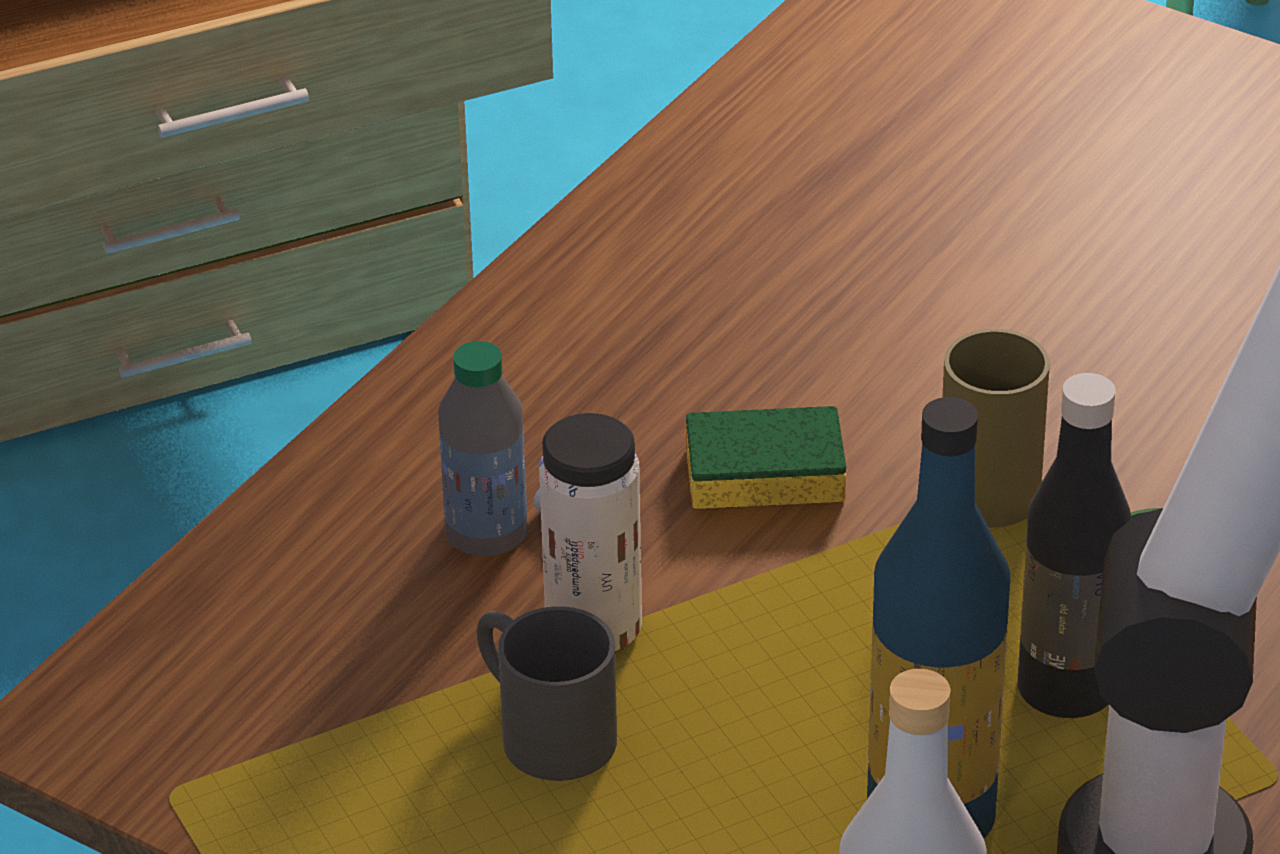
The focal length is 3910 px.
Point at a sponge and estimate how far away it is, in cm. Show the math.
Location: (765, 457)
Opposite edges: (688, 461), (843, 453)
Size in the image = sqrt((843 - 688)^2 + (461 - 453)^2) = 155 px
Physical size: about 10.0 cm
Depth = focal length * physical size / size in the image = 3910 * 10.0 / 155 = 252.3 cm
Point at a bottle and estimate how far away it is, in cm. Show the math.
Location: (945, 610)
Opposite edges: (873, 612), (1007, 620)
Size in the image = sqrt((1007 - 873)^2 + (620 - 612)^2) = 134 px
Physical size: about 7.4 cm
Depth = focal length * physical size / size in the image = 3910 * 7.4 / 134 = 215.9 cm
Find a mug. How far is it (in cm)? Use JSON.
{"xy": [1005, 416], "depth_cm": 243.6}
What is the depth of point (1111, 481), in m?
2.265
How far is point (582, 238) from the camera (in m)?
2.740
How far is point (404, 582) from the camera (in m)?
2.462
